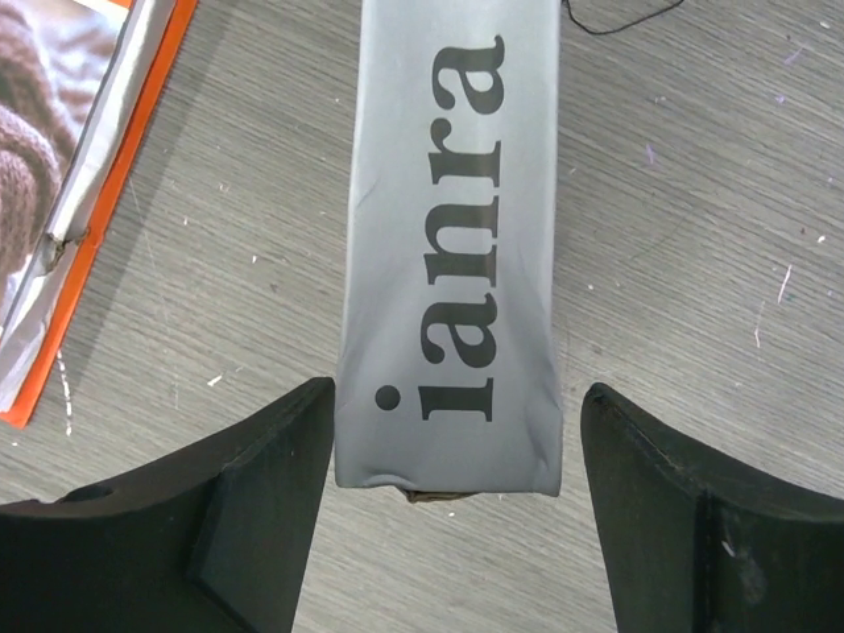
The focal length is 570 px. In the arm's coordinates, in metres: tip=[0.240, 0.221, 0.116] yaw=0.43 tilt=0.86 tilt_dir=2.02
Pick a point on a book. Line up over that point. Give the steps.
Book: pixel (40, 71)
Where the gripper would land: (455, 392)
Offset right in the image ≈ -0.161 m
Offset up in the image ≈ 0.112 m
Image right, in the arm's axes = (cos(yaw), sin(yaw)) = (cos(0.43), sin(0.43)) = (0.909, 0.417)
Image up, in the arm's axes = (-sin(yaw), cos(yaw)) = (-0.417, 0.909)
Move = offset right × image right + offset up × image up = -0.161 × (0.909, 0.417) + 0.112 × (-0.417, 0.909) = (-0.193, 0.035) m
Goal = tip + move = (0.240, 0.221) + (-0.193, 0.035) = (0.047, 0.256) m
Distance to move = √((-0.193)² + 0.035²) = 0.196 m
Already lined up (within 0.02 m)? 0.196 ≥ 0.02, so no
